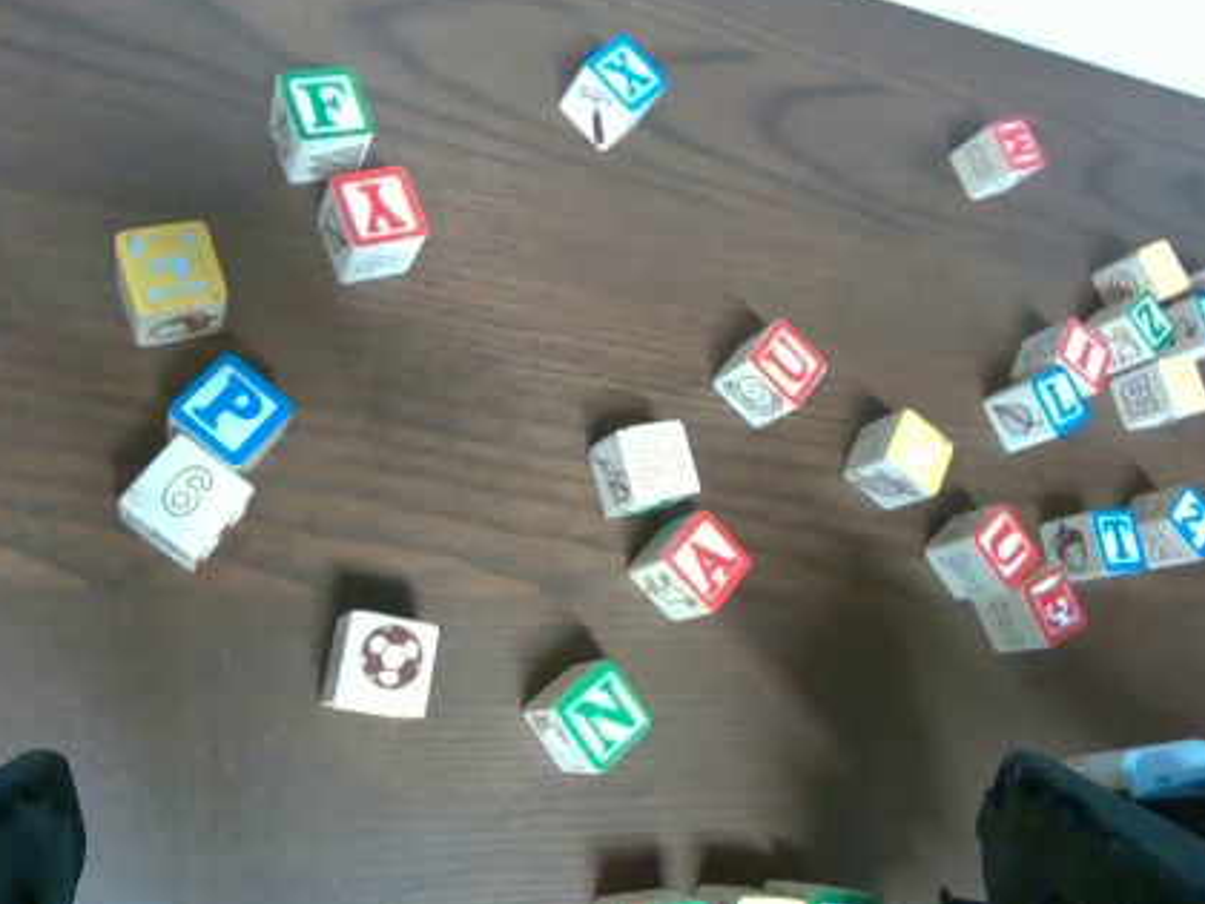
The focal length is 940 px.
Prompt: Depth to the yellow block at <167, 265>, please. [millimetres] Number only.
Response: 311

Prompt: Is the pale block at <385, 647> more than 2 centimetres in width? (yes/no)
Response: Yes

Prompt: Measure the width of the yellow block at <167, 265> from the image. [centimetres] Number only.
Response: 3.0

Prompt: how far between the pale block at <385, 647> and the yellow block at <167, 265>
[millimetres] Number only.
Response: 147

